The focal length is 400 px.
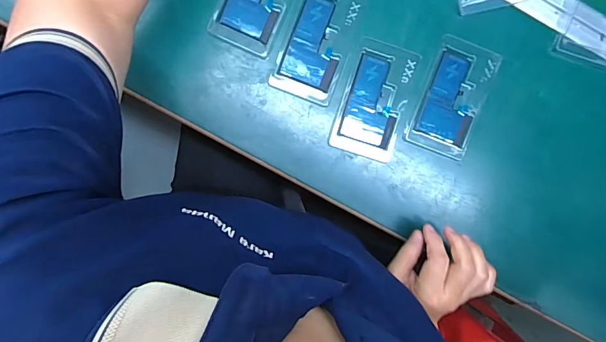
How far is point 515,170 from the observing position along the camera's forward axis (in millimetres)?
483

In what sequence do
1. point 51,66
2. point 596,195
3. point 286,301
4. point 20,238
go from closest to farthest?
point 20,238, point 286,301, point 51,66, point 596,195

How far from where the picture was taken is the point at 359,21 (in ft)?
1.492

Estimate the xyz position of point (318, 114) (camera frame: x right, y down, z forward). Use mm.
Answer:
(18, -65, 464)

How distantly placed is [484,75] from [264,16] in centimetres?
25.7

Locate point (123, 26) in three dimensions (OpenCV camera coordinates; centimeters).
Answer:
(-15.5, -12.5, 35.0)

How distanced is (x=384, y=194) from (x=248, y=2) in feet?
0.873

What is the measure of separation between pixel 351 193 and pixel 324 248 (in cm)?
14.4

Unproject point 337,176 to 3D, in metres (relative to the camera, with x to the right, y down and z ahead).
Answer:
(0.041, 0.006, 0.473)

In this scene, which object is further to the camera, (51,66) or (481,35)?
(481,35)

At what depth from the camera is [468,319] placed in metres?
0.795

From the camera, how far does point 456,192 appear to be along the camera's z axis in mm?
477

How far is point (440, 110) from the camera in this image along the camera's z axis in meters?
0.463

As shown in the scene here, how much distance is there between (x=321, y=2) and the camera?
0.452 meters

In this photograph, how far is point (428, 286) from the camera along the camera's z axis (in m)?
0.404

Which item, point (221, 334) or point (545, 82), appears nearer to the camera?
point (221, 334)

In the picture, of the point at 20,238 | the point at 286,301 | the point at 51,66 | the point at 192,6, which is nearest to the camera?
the point at 20,238

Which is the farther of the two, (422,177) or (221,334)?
(422,177)

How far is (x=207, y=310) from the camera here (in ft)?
0.665

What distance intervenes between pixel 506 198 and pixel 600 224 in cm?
12.8

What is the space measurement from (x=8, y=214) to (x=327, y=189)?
332mm

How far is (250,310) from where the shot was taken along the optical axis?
0.218 meters

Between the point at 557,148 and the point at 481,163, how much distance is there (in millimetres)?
95
